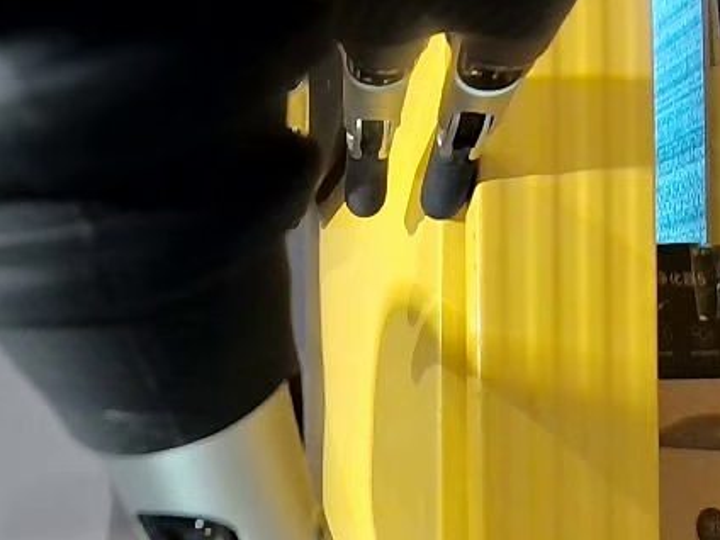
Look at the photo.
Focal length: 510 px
Prompt: What's the depth to the spot at column 568, row 399, in centimetres? Use a full sentence.
Response: The camera is 12.9 centimetres from the spot at column 568, row 399.

Prompt: Camera-to-spot at column 90, row 362 range, in centimetres? Tell me briefly.
Response: About 6.6 centimetres.

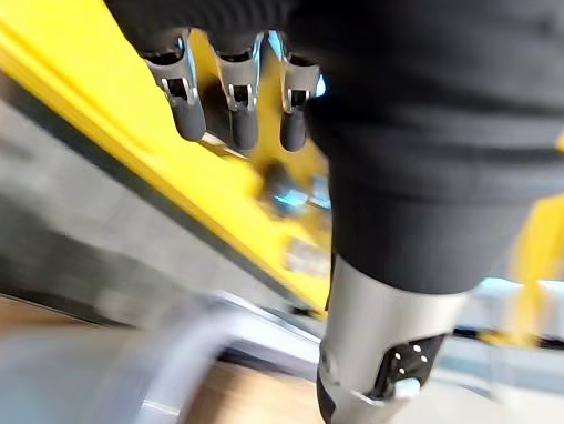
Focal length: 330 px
Prompt: What's the depth to the spot at column 120, row 266, in centimetres? Use a full sentence.
Response: The camera is 61.3 centimetres from the spot at column 120, row 266.

Prompt: Camera-to-spot at column 36, row 203 range, in centimetres? Tell me briefly.
Response: About 50.3 centimetres.

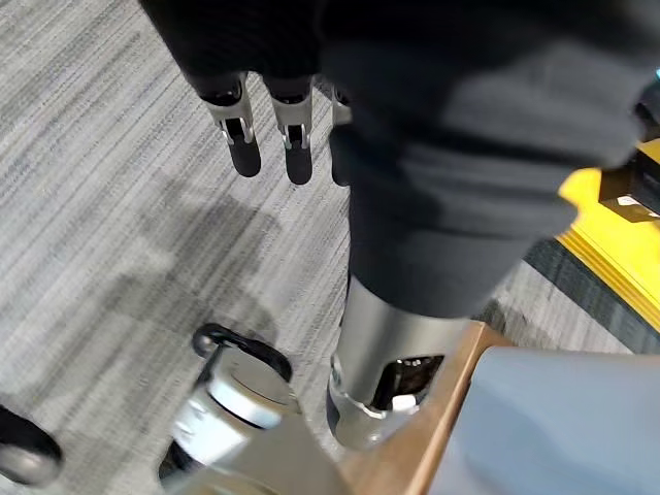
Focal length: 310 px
Prompt: What's the depth to the spot at column 209, row 152, in centimetres? Use a full sentence.
Response: The camera is 57.4 centimetres from the spot at column 209, row 152.

Prompt: Camera-to-spot at column 369, row 316 range, in centimetres? Tell me briefly.
Response: About 9.1 centimetres.

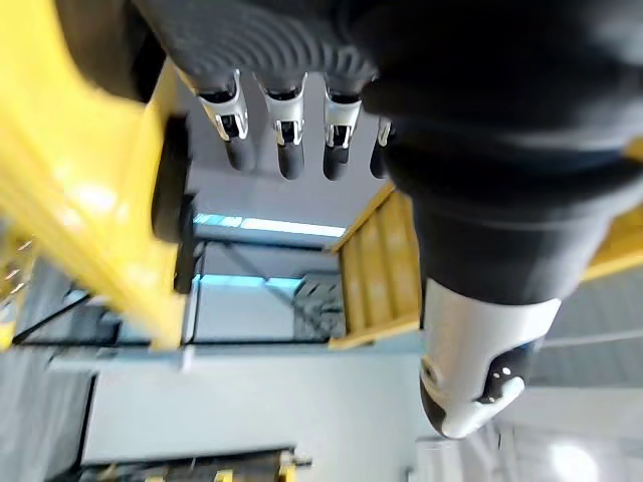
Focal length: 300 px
Prompt: What's the depth to the spot at column 279, row 53, in centimetres? Use a full sentence.
Response: The camera is 8.2 centimetres from the spot at column 279, row 53.

Prompt: Camera-to-spot at column 525, row 226 range, in centimetres? Tell me briefly.
Response: About 6.5 centimetres.

